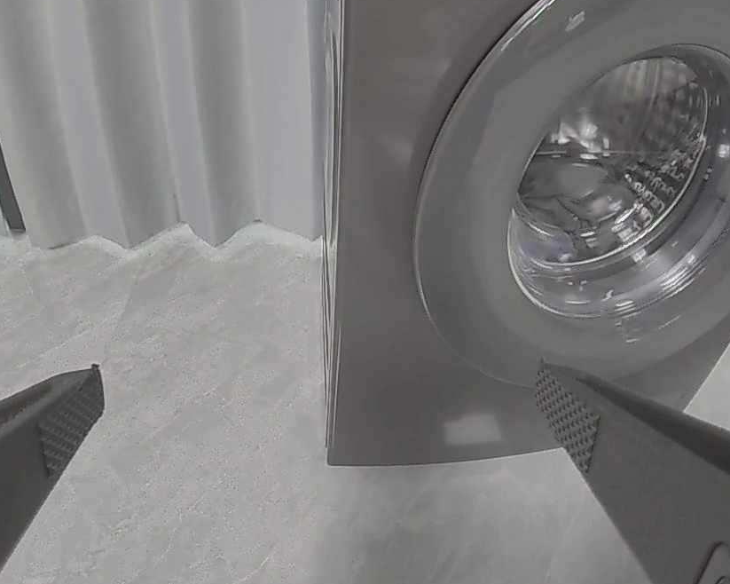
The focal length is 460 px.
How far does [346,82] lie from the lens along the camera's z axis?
12.32 inches

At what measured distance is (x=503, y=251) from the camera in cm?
40.0

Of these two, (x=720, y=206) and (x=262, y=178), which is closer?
(x=720, y=206)

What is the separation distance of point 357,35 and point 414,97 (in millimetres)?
66

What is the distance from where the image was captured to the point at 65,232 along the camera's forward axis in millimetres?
968

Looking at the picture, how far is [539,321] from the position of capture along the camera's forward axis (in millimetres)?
502

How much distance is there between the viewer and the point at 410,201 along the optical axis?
1.259 feet

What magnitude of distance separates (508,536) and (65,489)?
616 mm

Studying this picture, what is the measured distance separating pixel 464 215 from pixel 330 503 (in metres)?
0.48

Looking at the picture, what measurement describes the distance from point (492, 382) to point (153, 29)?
823 mm

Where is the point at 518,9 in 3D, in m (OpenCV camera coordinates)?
(0.118, -0.195, 0.285)

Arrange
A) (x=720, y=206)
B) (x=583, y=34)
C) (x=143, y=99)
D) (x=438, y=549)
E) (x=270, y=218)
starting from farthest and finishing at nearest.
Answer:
(x=270, y=218) → (x=143, y=99) → (x=438, y=549) → (x=720, y=206) → (x=583, y=34)

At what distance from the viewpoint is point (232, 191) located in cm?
98.0

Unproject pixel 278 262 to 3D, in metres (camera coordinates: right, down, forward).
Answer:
(-0.194, -0.063, 1.037)

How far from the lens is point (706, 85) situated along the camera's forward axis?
0.40 m

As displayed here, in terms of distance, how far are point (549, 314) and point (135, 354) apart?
26.96 inches

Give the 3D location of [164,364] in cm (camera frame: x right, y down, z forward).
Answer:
(-34.9, 14.2, 79.8)

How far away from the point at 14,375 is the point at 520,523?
846mm

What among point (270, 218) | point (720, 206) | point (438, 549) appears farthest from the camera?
point (270, 218)

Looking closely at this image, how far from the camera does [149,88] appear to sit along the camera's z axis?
2.639 feet

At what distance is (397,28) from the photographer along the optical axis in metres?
0.29

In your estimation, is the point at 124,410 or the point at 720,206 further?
the point at 124,410
